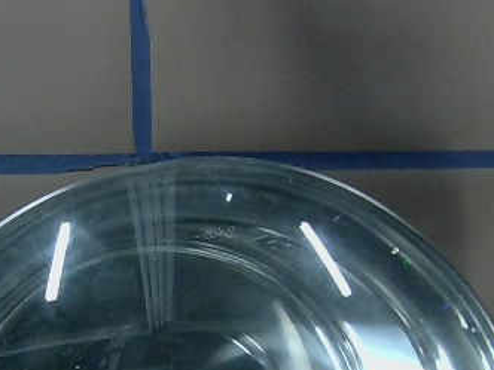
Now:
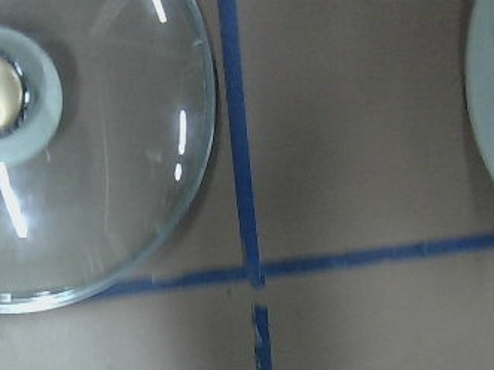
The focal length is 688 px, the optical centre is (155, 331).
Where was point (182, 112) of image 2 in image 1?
out of view
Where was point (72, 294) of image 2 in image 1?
out of view
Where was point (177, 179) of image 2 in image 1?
out of view
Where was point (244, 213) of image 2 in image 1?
out of view
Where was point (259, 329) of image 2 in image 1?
out of view
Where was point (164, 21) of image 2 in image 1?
out of view
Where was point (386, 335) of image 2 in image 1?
out of view
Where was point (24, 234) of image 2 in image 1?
out of view
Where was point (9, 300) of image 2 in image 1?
out of view
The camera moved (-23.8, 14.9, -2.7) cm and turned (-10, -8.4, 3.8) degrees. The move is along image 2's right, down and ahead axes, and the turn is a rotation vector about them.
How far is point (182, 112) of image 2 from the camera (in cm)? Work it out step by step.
Match in image 1: out of view, so can't triangulate
Estimated depth ≈ 39.7 cm
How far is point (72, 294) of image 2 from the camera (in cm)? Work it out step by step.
Match in image 1: out of view, so can't triangulate
Estimated depth ≈ 41.5 cm
